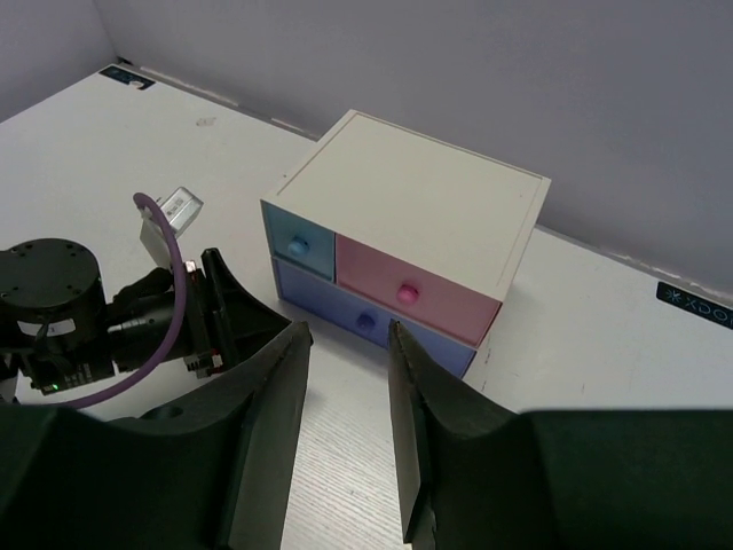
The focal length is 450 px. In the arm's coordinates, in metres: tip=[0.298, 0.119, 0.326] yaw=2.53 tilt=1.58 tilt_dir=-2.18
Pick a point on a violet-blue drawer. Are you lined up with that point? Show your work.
Violet-blue drawer: at (301, 289)
Where the gripper would land, going straight down: (340, 528)
Error right in the picture ≈ -0.053 m
Error up in the picture ≈ 0.227 m
Picture right, in the arm's axes = (cos(yaw), sin(yaw)) = (cos(2.53), sin(2.53)) = (-0.819, 0.574)
Picture up, in the arm's axes = (-sin(yaw), cos(yaw)) = (-0.574, -0.819)
Move = error right * picture right + error up * picture up = -0.053 * (-0.819, 0.574) + 0.227 * (-0.574, -0.819) = (-0.087, -0.216) m
Target = tip + move = (0.298, 0.119) + (-0.087, -0.216) = (0.211, -0.097) m
Length of the move = sqrt((-0.087)^2 + (-0.216)^2) = 0.233 m
Lined up (within 0.02 m)? 0.233 >= 0.02, so no
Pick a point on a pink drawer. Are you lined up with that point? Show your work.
Pink drawer: at (428, 298)
Where the gripper would land, going straight down: (340, 528)
Error right in the picture ≈ 0.069 m
Error up in the picture ≈ 0.159 m
Picture right, in the arm's axes = (cos(yaw), sin(yaw)) = (cos(2.53), sin(2.53)) = (-0.819, 0.574)
Picture up, in the arm's axes = (-sin(yaw), cos(yaw)) = (-0.574, -0.819)
Move = error right * picture right + error up * picture up = 0.069 * (-0.819, 0.574) + 0.159 * (-0.574, -0.819) = (-0.148, -0.091) m
Target = tip + move = (0.298, 0.119) + (-0.148, -0.091) = (0.150, 0.028) m
Length of the move = sqrt((-0.148)^2 + (-0.091)^2) = 0.174 m
Lined up (within 0.02 m)? 0.174 >= 0.02, so no
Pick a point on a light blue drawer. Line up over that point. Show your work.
Light blue drawer: at (299, 241)
Where the gripper would land, going straight down: (340, 528)
Error right in the picture ≈ -0.049 m
Error up in the picture ≈ 0.214 m
Picture right, in the arm's axes = (cos(yaw), sin(yaw)) = (cos(2.53), sin(2.53)) = (-0.819, 0.574)
Picture up, in the arm's axes = (-sin(yaw), cos(yaw)) = (-0.574, -0.819)
Move = error right * picture right + error up * picture up = -0.049 * (-0.819, 0.574) + 0.214 * (-0.574, -0.819) = (-0.083, -0.203) m
Target = tip + move = (0.298, 0.119) + (-0.083, -0.203) = (0.215, -0.084) m
Length of the move = sqrt((-0.083)^2 + (-0.203)^2) = 0.219 m
Already lined up (within 0.02 m)? 0.219 >= 0.02, so no
